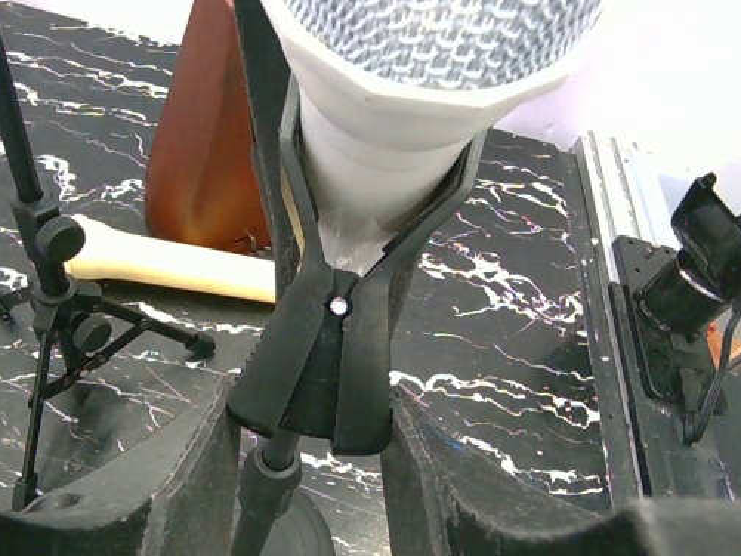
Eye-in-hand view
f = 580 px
Question: Would you say the white microphone at (410, 56) is less than 1.8 inches from the gripper's fingertips?
Answer: No.

